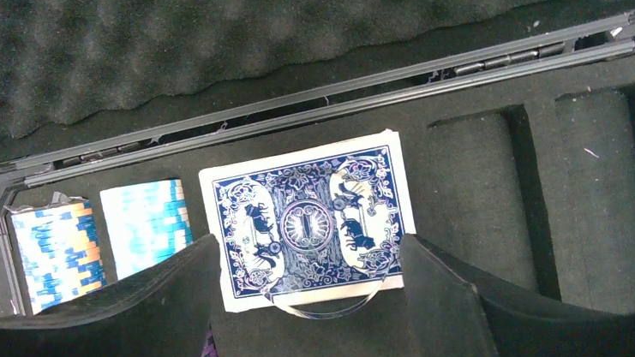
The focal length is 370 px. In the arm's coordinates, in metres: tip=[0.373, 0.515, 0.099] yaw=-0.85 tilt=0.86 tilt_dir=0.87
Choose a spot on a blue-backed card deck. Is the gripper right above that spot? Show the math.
Blue-backed card deck: at (308, 208)
Going straight down, the gripper lands at: (315, 236)
Gap right in the picture ≈ -0.002 m
Gap up in the picture ≈ 0.013 m
Picture right, in the arm's axes = (cos(yaw), sin(yaw)) = (cos(-0.85), sin(-0.85)) = (0.660, -0.751)
Picture up, in the arm's axes = (-sin(yaw), cos(yaw)) = (0.751, 0.660)
Move = gap right · picture right + gap up · picture up = -0.002 · (0.660, -0.751) + 0.013 · (0.751, 0.660) = (0.008, 0.010) m
Goal = tip + move = (0.373, 0.515) + (0.008, 0.010) = (0.381, 0.525) m
Length of the move = √(0.008² + 0.010²) = 0.013 m
Lined up (within 0.02 m)? 0.013 < 0.02, so yes
